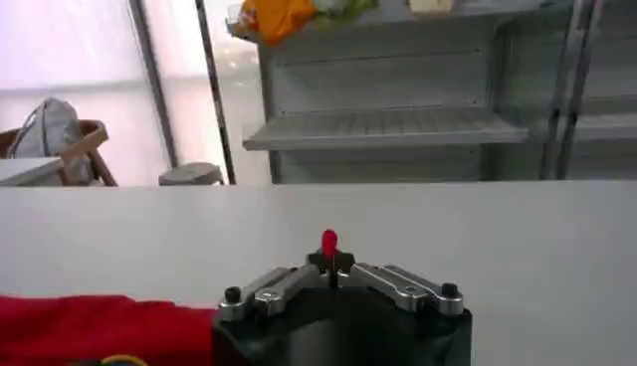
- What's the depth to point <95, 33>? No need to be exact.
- 6 ft
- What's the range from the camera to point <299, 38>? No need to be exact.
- 4 ft
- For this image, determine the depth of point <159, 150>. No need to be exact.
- 6 ft
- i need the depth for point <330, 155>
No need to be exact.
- 5 ft
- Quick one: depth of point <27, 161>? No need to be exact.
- 3 ft
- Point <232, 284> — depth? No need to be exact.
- 1 ft
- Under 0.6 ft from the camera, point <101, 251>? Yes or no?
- no
